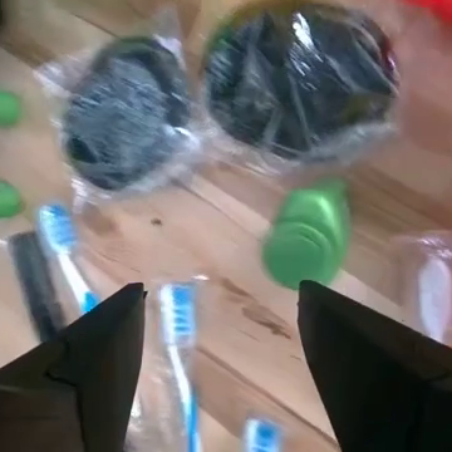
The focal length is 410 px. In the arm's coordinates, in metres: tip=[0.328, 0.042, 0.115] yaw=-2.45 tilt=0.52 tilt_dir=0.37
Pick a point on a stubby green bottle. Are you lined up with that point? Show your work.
Stubby green bottle: at (306, 239)
Where the gripper would land: (259, 270)
Error right in the picture: about 0.014 m
Error up in the picture: about 0.012 m
Picture right, in the arm's axes = (cos(yaw), sin(yaw)) = (cos(-2.45), sin(-2.45)) = (-0.770, -0.638)
Picture up, in the arm's axes = (-sin(yaw), cos(yaw)) = (0.638, -0.770)
Move = error right * picture right + error up * picture up = 0.014 * (-0.770, -0.638) + 0.012 * (0.638, -0.770) = (-0.003, -0.018) m
Goal = tip + move = (0.328, 0.042) + (-0.003, -0.018) = (0.325, 0.024) m
Distance to move = sqrt((-0.003)^2 + (-0.018)^2) = 0.018 m
Lined up (within 0.02 m)? 0.018 < 0.02, so yes
